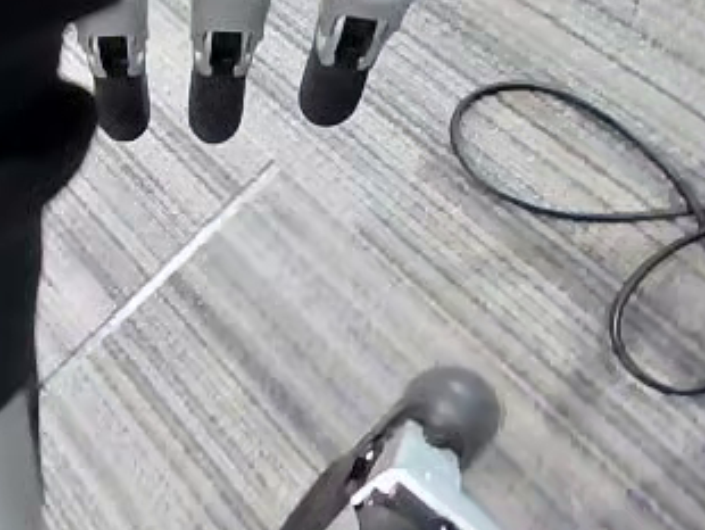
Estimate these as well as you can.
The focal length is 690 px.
How far away does point (524, 444) sit from the point where this was shot in cm? Say it as you would aloud. Forty-seven centimetres
Guess how far point (687, 494) is from the lens. Report lengths in cm. Say it as you would aloud. Forty-five centimetres
Say the depth of point (685, 294). Report lengths in cm. Say it as you would aloud. Forty-eight centimetres
How far does the camera sit from point (230, 433) in cm? Say it as you would aloud. Forty-eight centimetres
does point (117, 346) exceed 97 centimetres in distance from the camera No
what is distance between point (462, 83) and point (230, 433)
Report lengths in cm. Say it as you would aloud. Thirty centimetres
Quick one: depth of point (462, 83) in cm? Say it as you would aloud. Fifty-two centimetres
